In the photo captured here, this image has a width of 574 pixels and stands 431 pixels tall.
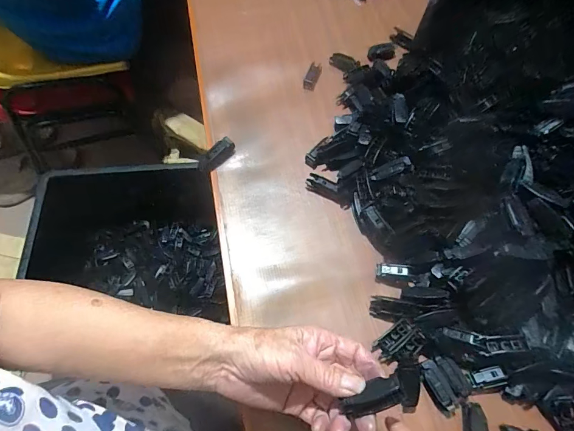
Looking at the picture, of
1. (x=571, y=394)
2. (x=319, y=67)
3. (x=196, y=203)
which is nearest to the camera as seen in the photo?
(x=571, y=394)

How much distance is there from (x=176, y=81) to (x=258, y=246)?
2.261 feet

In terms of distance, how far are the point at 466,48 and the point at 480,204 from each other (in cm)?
26.0

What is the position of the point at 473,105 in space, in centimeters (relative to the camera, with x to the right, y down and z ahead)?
(24.0, -14.1, 44.9)

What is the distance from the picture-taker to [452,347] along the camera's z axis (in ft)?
1.197

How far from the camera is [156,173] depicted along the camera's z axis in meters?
0.967

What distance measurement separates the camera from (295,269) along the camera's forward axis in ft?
1.361

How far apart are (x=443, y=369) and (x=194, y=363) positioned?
0.250 meters

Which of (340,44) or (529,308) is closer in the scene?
(529,308)

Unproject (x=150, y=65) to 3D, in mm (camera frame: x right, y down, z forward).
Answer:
(-342, -375, 876)

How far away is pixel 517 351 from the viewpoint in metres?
0.345

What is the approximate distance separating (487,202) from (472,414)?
0.217 m

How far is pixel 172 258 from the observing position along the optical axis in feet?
3.116

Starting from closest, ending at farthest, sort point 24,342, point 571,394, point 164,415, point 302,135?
point 24,342
point 571,394
point 164,415
point 302,135

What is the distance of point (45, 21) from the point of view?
0.721 metres

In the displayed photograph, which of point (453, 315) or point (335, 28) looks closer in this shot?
point (453, 315)

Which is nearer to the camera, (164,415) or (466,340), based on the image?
(466,340)

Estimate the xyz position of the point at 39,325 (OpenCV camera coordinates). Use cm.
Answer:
(-20.8, 9.3, 29.4)

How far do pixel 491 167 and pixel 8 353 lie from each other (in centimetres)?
50.4

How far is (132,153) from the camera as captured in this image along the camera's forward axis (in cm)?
105.5

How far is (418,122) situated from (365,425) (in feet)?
1.232

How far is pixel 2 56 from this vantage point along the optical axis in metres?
0.782

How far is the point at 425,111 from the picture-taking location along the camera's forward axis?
47.3 centimetres
